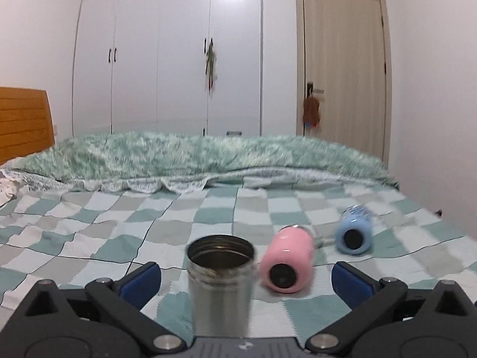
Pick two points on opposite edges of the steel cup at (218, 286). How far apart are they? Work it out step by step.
Real span ≈ 5.9 cm
Endpoints: (188, 286), (253, 286)
Span in the image = 253 − 188 = 65 px
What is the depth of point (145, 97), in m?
2.092
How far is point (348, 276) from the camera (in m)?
0.121
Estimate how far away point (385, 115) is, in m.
2.235
